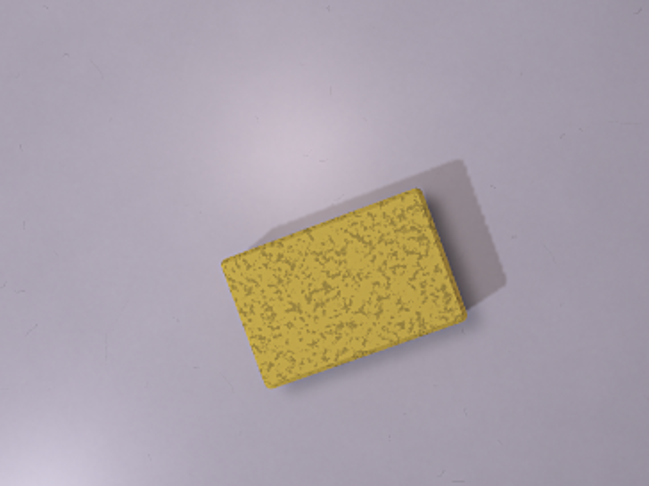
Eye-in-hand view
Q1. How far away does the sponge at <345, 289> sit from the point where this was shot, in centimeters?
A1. Somewhere near 34.6 centimeters.

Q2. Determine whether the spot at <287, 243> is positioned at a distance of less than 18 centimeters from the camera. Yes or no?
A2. no

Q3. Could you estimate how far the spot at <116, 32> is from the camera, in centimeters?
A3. 38.5 centimeters from the camera.

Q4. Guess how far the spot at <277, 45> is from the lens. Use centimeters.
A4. Looks like 37.6 centimeters.

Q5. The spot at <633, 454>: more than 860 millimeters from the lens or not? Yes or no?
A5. no

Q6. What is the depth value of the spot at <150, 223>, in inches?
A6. Close to 15.1 inches.

